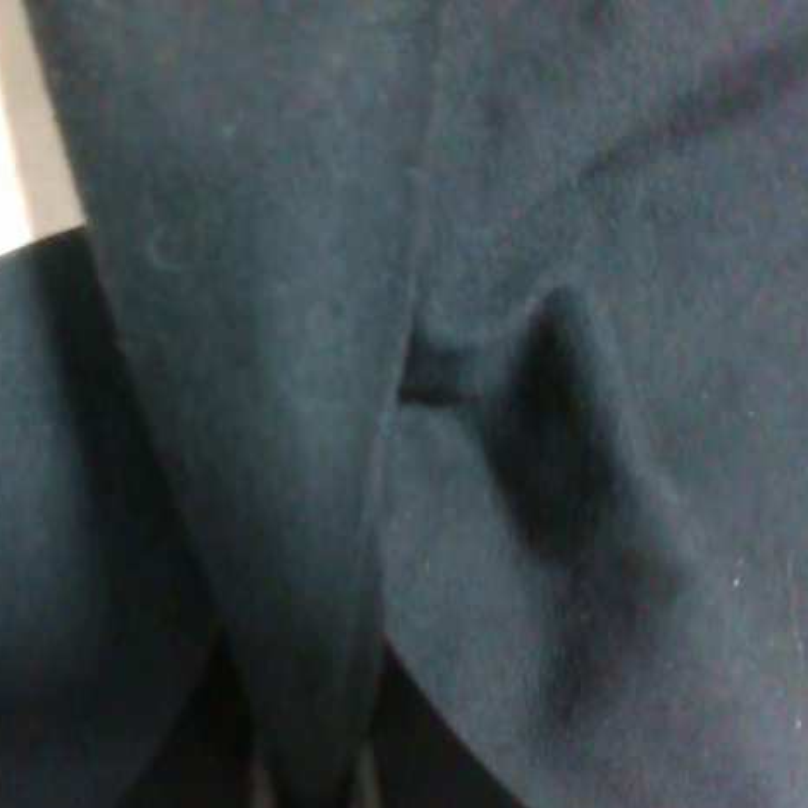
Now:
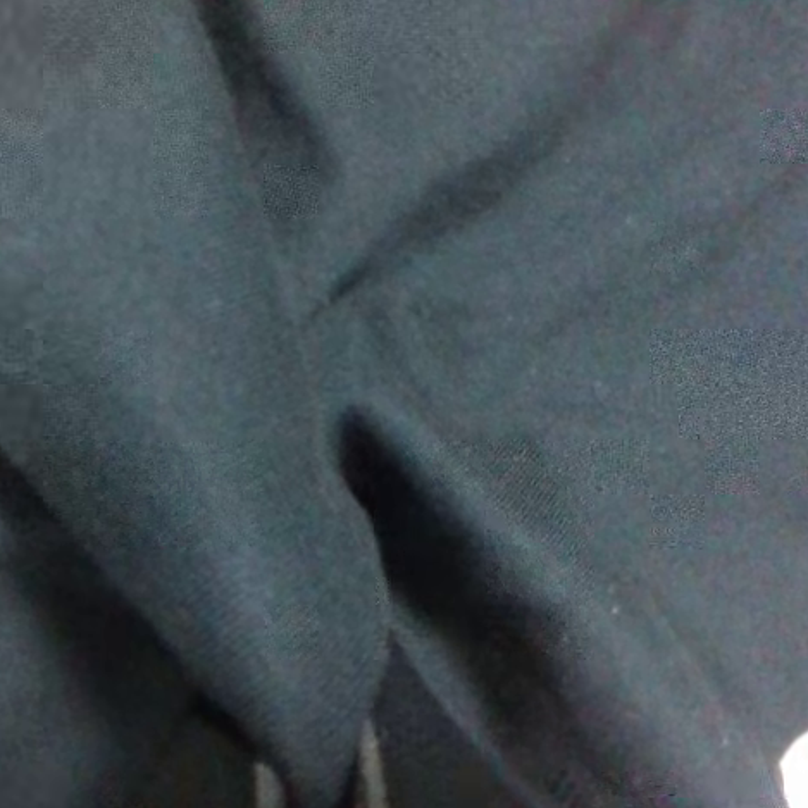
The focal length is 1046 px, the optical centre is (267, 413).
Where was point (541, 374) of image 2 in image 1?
[768, 310]
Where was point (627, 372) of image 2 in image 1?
out of view
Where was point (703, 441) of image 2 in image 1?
out of view
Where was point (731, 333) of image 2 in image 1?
out of view
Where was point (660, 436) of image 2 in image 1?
out of view
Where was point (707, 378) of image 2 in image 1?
out of view
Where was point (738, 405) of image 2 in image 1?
out of view
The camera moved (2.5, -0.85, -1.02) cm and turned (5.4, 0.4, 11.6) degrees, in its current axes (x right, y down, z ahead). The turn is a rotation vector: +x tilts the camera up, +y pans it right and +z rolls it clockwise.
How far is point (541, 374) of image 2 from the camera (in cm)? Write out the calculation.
Same point in image 1: (768, 310)
Lens distortion: small
Corrected for the turn = (768, 310) rotated by (-5.4, -0.4, -11.6) degrees = (734, 312)
Parallax in x = 734 - 541 = 193 px
Pixels from centre = 734 - 267 = 467 px
Depth = (focal length × move right - pixels from centre × move ahead) / parallax = (1046 × 2.5 - 467 × (-1.02)) / 193 = (2615 - (-476.34)) / 193 = 3091.34 / 193 = 16.0 cm
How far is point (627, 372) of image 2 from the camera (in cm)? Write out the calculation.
Same point in image 1: out of view, so can't triangulate
Depth ≈ 17.2 cm
